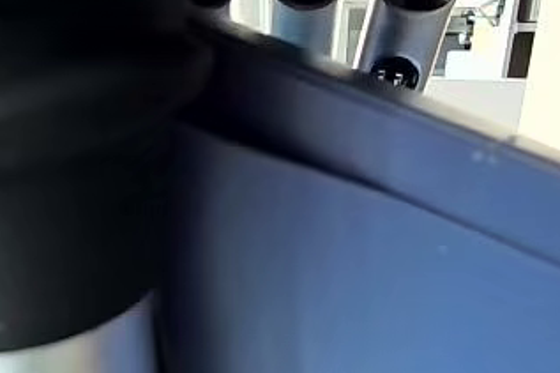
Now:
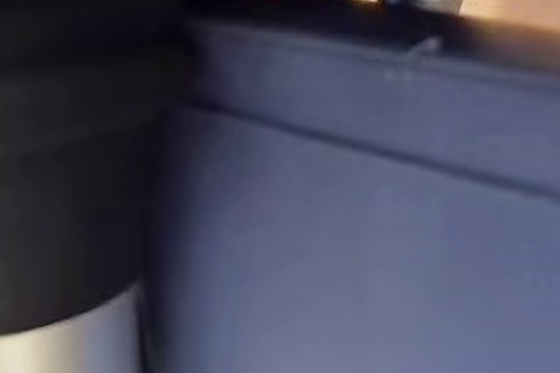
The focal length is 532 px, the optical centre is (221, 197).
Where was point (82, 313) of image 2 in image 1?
on the gripper
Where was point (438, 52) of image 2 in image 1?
moved
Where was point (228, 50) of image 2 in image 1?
moved
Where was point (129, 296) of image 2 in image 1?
on the gripper
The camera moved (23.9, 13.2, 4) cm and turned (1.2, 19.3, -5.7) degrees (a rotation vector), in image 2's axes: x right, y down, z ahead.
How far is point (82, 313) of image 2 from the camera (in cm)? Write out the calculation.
Match in image 1: it moves with the camera, so can't triangulate
Depth ≈ 7.0 cm
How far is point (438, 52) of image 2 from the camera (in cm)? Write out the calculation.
Match in image 1: it moved, so can't triangulate
Depth ≈ 5.7 cm
